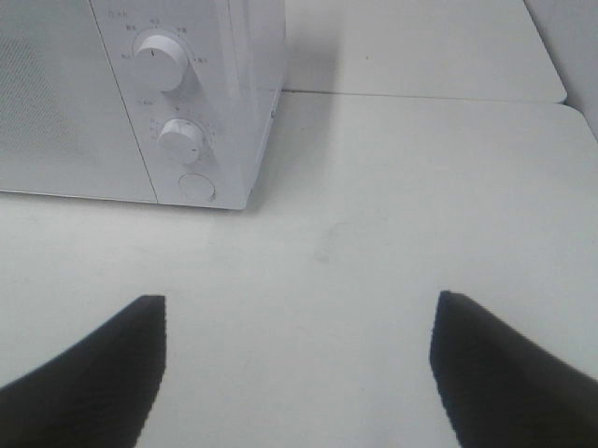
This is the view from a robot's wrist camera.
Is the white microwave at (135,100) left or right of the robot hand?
left

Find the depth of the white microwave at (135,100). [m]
0.387 metres

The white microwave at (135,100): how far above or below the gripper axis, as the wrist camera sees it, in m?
0.016 metres up

